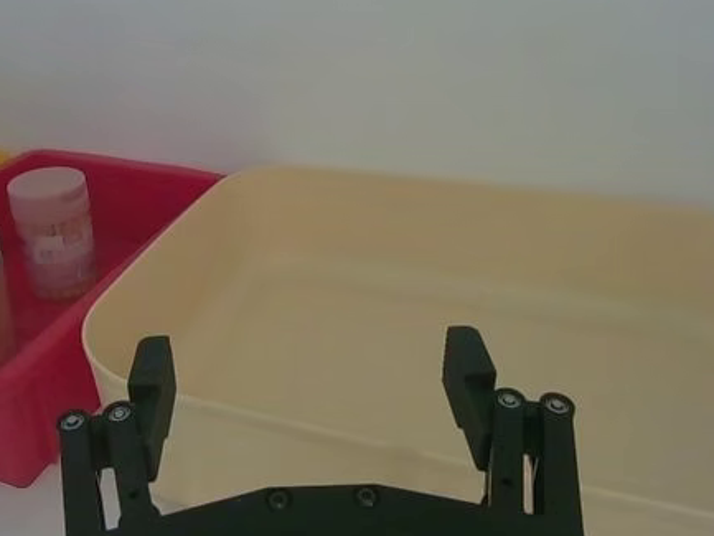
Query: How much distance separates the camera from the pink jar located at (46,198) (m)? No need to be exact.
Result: 0.40
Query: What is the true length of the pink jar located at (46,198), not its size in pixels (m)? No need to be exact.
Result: 0.09
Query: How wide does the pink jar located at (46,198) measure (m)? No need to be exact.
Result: 0.04
